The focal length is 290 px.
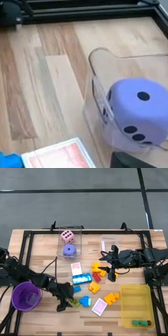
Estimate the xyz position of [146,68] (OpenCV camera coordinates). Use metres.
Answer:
(0.097, -0.024, 0.501)

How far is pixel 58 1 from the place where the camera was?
2.243 feet

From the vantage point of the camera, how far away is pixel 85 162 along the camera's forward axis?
1.327 ft

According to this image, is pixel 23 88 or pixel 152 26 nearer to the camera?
pixel 23 88

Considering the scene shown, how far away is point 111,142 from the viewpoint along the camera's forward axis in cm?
41.3

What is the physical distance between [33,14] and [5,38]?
8.7 centimetres

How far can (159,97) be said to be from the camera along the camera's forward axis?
1.387 feet

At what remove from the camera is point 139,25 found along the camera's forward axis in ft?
2.29

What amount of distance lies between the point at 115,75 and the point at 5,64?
208 mm

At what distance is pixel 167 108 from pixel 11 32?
35.5cm

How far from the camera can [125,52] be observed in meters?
0.62

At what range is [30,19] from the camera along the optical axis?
2.081 ft

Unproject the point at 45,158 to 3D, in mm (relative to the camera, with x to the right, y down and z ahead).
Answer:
(-53, 103, 396)

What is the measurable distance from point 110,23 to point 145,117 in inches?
13.52

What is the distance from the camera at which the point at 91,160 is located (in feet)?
1.34

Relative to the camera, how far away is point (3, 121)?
1.474 ft

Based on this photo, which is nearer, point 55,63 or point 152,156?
point 152,156

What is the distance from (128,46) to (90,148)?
0.27m

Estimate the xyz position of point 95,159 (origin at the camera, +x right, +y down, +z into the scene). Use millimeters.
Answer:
(16, 110, 432)

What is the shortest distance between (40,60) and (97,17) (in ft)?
0.64

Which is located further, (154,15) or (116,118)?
(154,15)

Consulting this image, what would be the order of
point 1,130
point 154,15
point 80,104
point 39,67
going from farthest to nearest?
point 154,15, point 39,67, point 80,104, point 1,130

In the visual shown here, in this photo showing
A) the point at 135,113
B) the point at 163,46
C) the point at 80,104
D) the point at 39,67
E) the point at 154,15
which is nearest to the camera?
the point at 135,113
